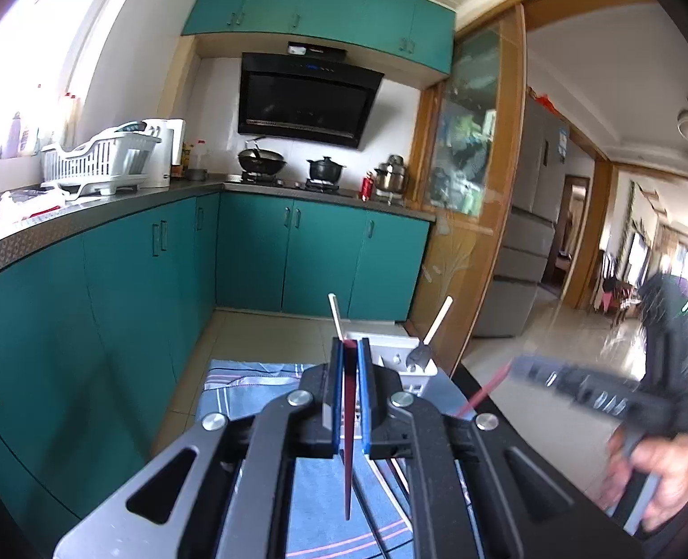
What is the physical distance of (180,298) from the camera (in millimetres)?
958

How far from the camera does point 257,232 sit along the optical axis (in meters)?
1.468

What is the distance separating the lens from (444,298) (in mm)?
1450

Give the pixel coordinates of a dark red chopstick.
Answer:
(349, 438)

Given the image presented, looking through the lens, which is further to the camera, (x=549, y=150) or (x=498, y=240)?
(x=549, y=150)

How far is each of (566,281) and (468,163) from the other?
11.847 feet

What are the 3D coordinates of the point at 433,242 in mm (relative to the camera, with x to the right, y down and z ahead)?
(556, -231, 1639)

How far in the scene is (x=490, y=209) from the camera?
1.129m

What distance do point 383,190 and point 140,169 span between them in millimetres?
1588

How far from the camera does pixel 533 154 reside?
4.565 ft

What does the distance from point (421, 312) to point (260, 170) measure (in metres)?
1.323

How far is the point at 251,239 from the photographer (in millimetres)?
1475

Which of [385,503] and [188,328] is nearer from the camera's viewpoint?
[385,503]

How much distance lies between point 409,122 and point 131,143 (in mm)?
1938

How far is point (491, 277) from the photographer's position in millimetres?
1102

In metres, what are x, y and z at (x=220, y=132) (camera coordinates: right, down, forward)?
(-0.889, -1.046, 1.621)

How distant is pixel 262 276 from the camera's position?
156.7 centimetres

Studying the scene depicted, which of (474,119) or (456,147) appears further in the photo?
(456,147)
